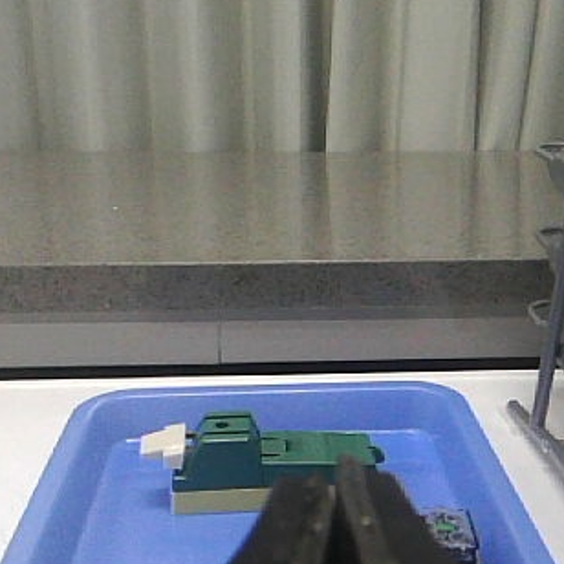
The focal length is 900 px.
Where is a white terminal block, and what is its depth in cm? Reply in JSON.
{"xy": [167, 442], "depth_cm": 52.4}
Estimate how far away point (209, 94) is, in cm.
127.6
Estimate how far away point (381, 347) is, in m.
0.736
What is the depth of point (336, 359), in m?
0.739
